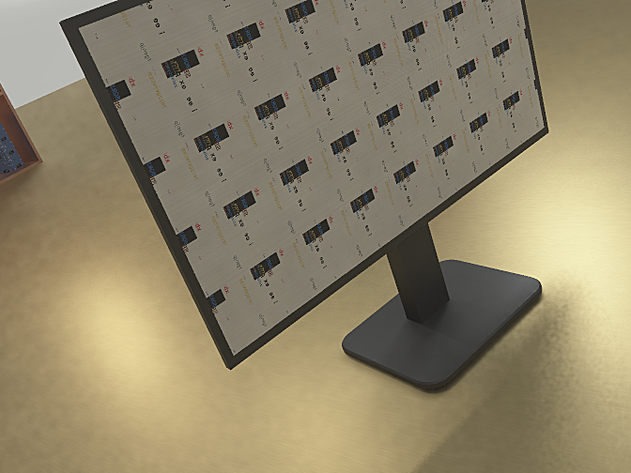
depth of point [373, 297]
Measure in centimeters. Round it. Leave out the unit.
90
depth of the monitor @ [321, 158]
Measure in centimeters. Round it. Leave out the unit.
64
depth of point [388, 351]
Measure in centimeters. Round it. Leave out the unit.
76
